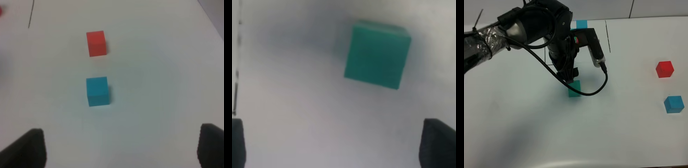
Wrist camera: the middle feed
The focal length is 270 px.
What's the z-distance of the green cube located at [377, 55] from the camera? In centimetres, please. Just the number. 19.0
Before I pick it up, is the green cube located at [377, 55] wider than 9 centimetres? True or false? false
